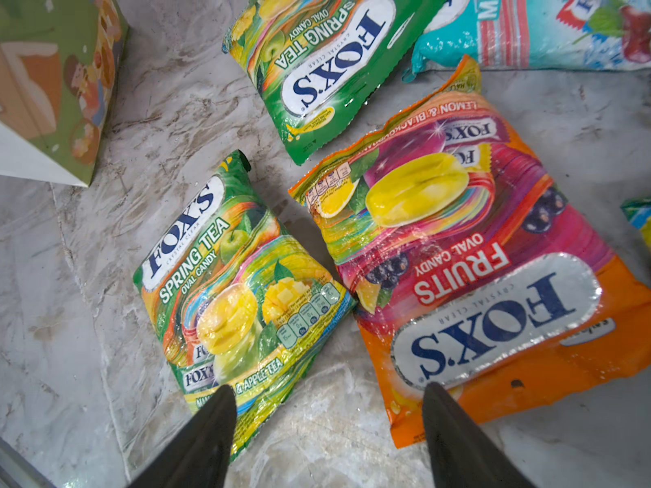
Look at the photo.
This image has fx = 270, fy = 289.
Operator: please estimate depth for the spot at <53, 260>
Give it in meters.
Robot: 0.308 meters
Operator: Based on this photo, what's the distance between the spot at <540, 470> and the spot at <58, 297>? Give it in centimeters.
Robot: 42.0 centimeters
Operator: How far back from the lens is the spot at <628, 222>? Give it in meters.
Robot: 0.139 meters
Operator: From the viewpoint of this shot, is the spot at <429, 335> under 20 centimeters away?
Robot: yes
